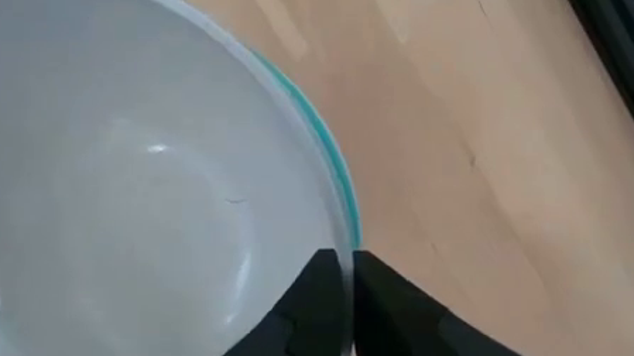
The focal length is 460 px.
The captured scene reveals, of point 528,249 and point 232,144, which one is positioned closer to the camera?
point 232,144

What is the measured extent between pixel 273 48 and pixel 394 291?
0.23 m

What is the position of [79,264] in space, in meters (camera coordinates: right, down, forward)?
(-0.080, 0.029, 0.147)

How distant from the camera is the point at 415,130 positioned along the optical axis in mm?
292

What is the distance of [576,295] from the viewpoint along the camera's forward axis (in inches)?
12.20

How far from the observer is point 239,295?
0.468 ft

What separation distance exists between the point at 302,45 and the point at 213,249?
174 mm

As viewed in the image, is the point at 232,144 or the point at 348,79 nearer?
the point at 232,144

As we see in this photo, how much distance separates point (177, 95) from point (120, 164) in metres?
0.03

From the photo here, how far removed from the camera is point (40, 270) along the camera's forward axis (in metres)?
0.15

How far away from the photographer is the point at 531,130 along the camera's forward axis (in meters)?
0.30

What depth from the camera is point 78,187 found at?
14.5 cm

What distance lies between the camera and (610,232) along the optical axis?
30.9 cm

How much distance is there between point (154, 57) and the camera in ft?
0.40

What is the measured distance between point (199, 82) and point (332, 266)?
63 mm

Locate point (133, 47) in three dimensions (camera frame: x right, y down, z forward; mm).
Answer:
(-49, -35, 121)

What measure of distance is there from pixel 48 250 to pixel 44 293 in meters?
0.01

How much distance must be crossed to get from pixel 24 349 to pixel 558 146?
30.8 cm

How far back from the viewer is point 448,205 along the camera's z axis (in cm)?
29.7

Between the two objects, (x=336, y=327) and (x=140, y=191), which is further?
(x=140, y=191)

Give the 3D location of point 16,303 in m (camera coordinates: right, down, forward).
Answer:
(-0.101, 0.042, 0.144)

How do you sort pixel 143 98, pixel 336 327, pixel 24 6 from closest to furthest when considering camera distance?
pixel 336 327 → pixel 24 6 → pixel 143 98

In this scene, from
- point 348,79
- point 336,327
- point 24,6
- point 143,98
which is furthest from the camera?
point 348,79
